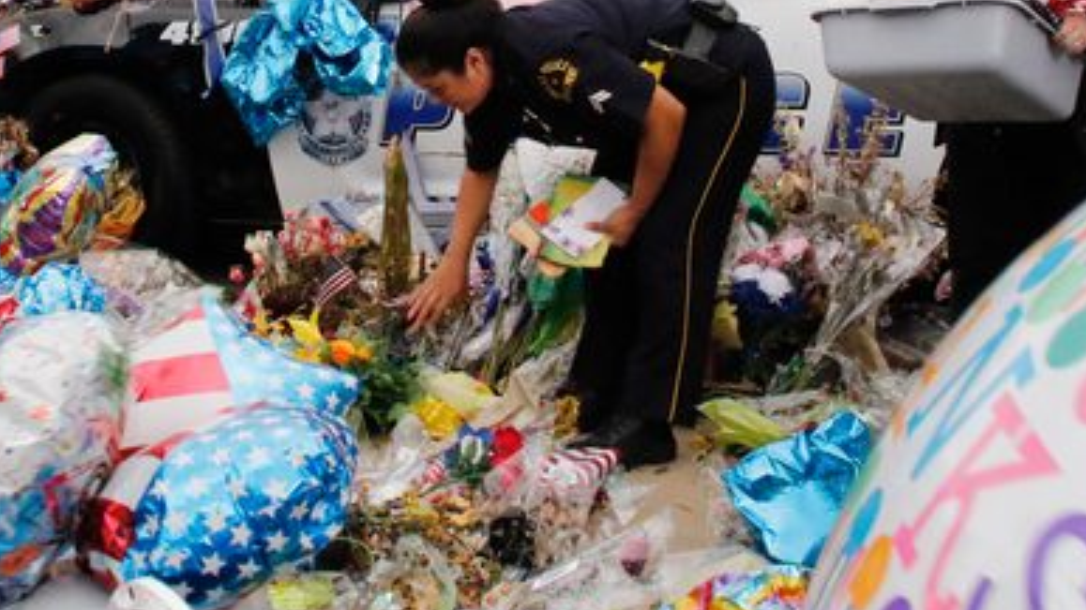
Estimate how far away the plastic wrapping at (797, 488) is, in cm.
330.5
